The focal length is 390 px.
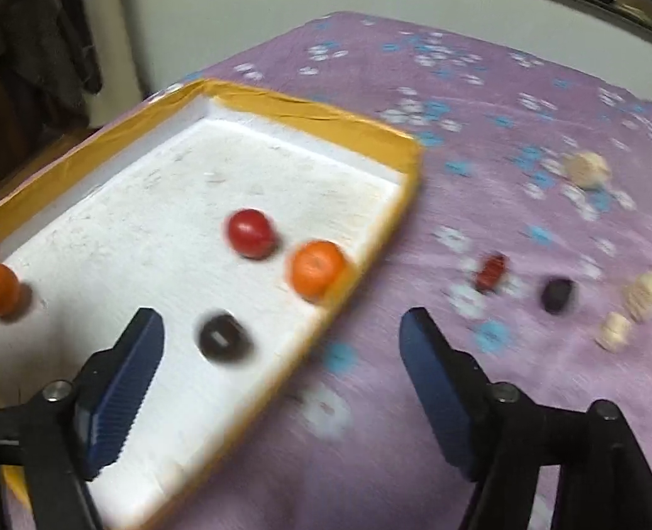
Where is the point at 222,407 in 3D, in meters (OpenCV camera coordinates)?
(-0.048, 0.070, 0.173)

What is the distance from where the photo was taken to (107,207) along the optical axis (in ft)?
0.834

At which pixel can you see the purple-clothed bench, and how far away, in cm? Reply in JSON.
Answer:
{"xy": [535, 151], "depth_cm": 32.9}

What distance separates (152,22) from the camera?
1.480m

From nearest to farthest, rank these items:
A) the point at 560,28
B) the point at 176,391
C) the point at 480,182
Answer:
1. the point at 176,391
2. the point at 480,182
3. the point at 560,28

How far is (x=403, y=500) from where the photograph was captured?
0.149 meters

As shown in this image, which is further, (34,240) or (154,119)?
(154,119)

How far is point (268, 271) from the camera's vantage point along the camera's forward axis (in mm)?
228

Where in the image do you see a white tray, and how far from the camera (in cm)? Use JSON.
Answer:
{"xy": [171, 202], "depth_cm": 26.2}

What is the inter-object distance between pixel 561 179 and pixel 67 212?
1.381ft

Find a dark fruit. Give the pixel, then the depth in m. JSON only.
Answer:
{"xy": [222, 337], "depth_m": 0.177}

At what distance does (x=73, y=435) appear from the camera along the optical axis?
63 mm

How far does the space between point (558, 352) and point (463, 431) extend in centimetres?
16.2

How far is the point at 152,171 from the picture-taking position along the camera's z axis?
0.284 m

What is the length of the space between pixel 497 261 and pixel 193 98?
0.287 m

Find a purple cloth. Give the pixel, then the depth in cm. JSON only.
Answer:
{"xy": [391, 450], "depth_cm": 16.5}

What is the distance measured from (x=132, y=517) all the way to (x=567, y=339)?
0.248 meters

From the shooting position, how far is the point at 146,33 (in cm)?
154.3

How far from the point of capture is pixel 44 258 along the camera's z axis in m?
0.218

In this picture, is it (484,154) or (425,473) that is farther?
(484,154)

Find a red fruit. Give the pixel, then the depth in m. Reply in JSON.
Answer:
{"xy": [249, 233], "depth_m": 0.218}

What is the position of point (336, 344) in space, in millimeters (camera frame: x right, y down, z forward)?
(6, 42, 201)
